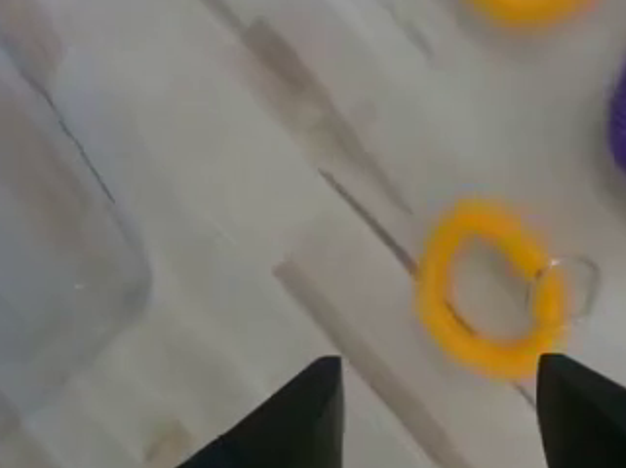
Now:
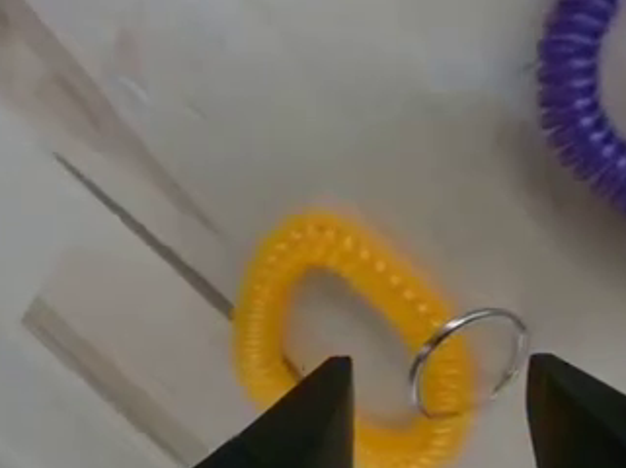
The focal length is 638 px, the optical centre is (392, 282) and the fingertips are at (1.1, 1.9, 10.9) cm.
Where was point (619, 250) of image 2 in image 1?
out of view
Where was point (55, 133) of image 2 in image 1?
[320, 155]
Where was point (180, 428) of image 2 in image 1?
[369, 351]
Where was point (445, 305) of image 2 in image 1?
[547, 253]
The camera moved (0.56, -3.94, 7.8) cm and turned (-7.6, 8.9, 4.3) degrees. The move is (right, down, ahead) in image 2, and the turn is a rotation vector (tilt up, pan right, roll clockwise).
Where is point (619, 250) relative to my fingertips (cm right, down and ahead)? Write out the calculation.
Same point in image 1: out of view, so can't triangulate
Depth ≈ 10.9 cm
Right of the camera = (x − centre x) × depth / focal length = (619 − 392) × 10.9 / 638 = 3.9 cm
Down from the camera = (y − centre y) × depth / focal length = (250 − 282) × 10.9 / 638 = -0.5 cm
From the fingertips = (right, down, depth) − fingertips = (3.9, -0.5, 10.9) − (1.1, 1.9, 10.9) = (2.8, -2.4, 0.0) cm
Between the fingers? no
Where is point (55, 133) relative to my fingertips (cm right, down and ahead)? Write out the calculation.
Same point in image 1: (320, 155)
Lens distortion: small
Corrected for the turn = (320, 155) rotated by (7.6, -8.9, -4.3) degrees = (199, 68)
Disparity in x = 199 − 55 = 144 px
Pixels from centre = 199 − 392 = -193 px
Depth = (focal length × move right − pixels from centre × move ahead) / disparity = (638 × 0.56 − (-193) × 7.8) / 144 = (357.28 − (-1505.4)) / 144 = 1862.68 / 144 = 12.9 cm
Right of the camera = (x − centre x) × depth / focal length = (55 − 392) × 12.9 / 638 = -6.8 cm
Down from the camera = (y − centre y) × depth / focal length = (133 − 282) × 12.9 / 638 = -3.0 cm
From the fingertips = (right, down, depth) − fingertips = (-6.8, -3.0, 12.9) − (1.1, 1.9, 10.9) = (-7.9, -4.9, 2.0) cm
Between the fingers? no
